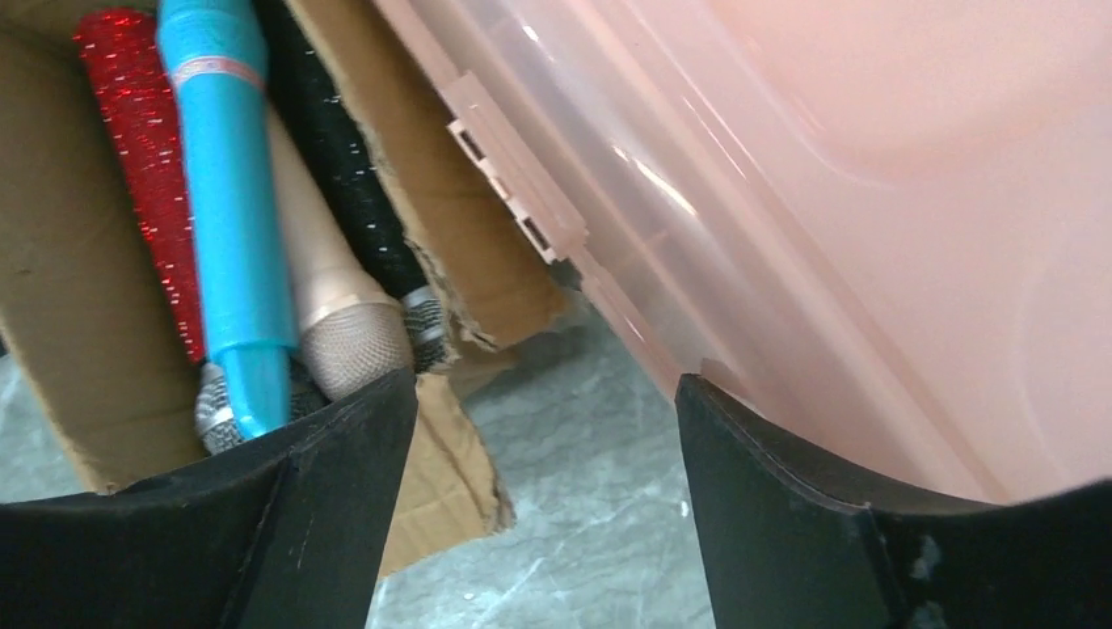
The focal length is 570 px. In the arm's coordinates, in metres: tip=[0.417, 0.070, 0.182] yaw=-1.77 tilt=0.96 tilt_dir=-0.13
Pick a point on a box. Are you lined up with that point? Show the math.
Box: pixel (87, 326)
Spot straight below the gripper: (590, 372)
Error right in the picture ≈ -0.194 m
Error up in the picture ≈ 0.020 m
Picture right, in the arm's axes = (cos(yaw), sin(yaw)) = (cos(-1.77), sin(-1.77)) = (-0.198, -0.980)
Picture up, in the arm's axes = (-sin(yaw), cos(yaw)) = (0.980, -0.198)
Move = error right * picture right + error up * picture up = -0.194 * (-0.198, -0.980) + 0.020 * (0.980, -0.198) = (0.058, 0.186) m
Goal = tip + move = (0.417, 0.070) + (0.058, 0.186) = (0.475, 0.256) m
Distance to move = sqrt(0.058^2 + 0.186^2) = 0.195 m
Lined up (within 0.02 m)? 0.195 >= 0.02, so no
